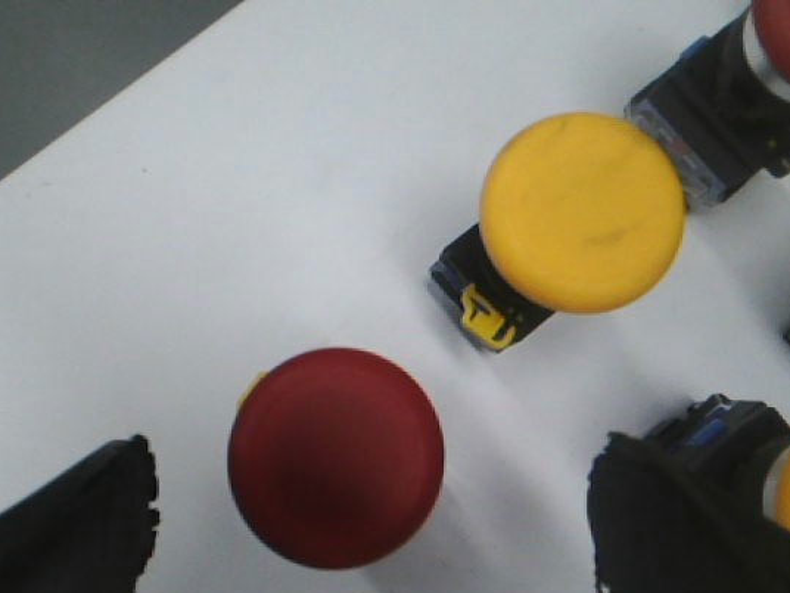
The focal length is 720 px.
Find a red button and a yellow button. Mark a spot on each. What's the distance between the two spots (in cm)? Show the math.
Red button: at (335, 456), depth ≈ 12.7 cm
Yellow button: at (581, 210), depth ≈ 13.5 cm
Gap across the image ≈ 6.3 cm
Depth gap = 13.5 - 12.7 = 0.8 cm
Distance = √(gap across the image² + depth gap²) = √(6.3² + 0.8²) = 6.4 cm
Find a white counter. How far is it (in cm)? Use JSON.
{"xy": [198, 266], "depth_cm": 20.6}
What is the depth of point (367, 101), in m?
0.21
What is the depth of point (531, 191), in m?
0.14
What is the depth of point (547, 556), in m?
0.20
